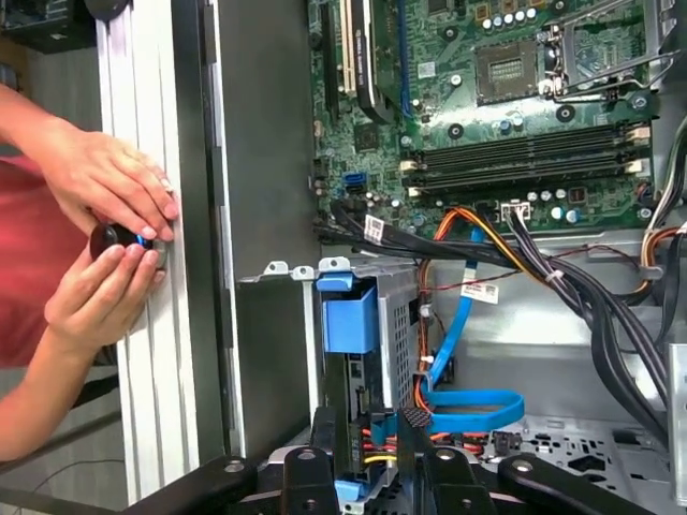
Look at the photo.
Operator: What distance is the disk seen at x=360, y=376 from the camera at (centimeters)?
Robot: Roughly 21.6 centimetres.
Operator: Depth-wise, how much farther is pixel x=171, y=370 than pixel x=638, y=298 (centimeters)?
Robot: Approximately 21.7 centimetres.
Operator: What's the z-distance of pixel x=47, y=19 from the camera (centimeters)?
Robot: Roughly 155.8 centimetres.
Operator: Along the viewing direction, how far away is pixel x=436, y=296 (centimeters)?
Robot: 34.1 centimetres from the camera.
